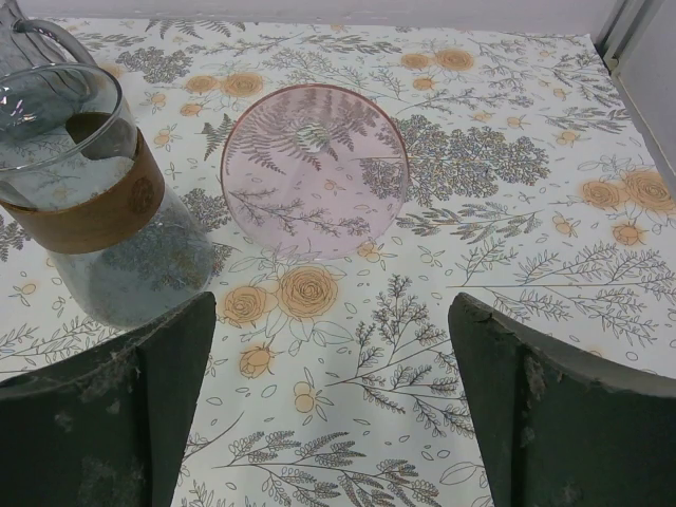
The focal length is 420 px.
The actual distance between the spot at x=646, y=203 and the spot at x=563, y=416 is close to 315mm.
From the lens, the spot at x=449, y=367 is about 243mm away.
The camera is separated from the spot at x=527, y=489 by 92mm.
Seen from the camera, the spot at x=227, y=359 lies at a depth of 246mm.
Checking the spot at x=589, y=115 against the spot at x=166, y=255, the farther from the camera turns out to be the spot at x=589, y=115.
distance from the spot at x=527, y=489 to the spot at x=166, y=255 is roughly 211mm
